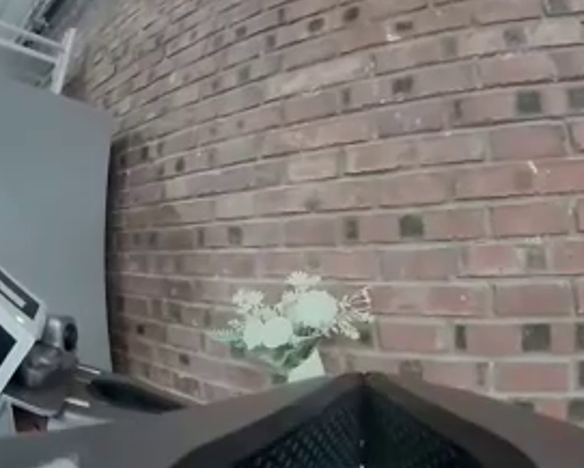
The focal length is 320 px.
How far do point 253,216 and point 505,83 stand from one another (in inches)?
20.05

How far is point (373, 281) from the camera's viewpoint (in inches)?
20.12

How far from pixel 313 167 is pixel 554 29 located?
1.545ft

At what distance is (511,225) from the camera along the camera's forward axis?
39.3 centimetres

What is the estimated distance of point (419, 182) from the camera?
0.471 meters

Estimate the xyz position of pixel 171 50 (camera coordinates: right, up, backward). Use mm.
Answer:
(-357, 505, -854)

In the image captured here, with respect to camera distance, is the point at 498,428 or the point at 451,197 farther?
the point at 451,197

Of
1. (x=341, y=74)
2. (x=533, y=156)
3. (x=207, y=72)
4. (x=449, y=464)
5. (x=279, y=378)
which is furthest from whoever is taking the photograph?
(x=207, y=72)

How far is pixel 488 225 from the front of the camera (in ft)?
1.353

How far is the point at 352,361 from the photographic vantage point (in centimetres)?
52.9

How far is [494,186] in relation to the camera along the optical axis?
0.407 metres

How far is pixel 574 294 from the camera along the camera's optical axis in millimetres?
341

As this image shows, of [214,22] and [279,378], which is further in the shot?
[214,22]

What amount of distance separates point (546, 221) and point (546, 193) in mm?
41

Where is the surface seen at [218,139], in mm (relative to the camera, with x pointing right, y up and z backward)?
(-166, 207, -718)

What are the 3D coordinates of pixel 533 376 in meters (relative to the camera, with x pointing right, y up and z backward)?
(0.338, -0.215, -0.367)

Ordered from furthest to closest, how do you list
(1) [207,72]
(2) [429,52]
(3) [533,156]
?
(1) [207,72]
(2) [429,52]
(3) [533,156]

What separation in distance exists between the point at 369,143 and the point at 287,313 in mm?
304

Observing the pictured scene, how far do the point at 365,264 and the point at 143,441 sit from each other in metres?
0.476

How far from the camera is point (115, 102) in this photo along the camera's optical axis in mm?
1014

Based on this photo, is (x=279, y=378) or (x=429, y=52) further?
(x=279, y=378)

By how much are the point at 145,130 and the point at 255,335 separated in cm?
70.5

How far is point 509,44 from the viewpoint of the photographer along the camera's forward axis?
38.8 centimetres
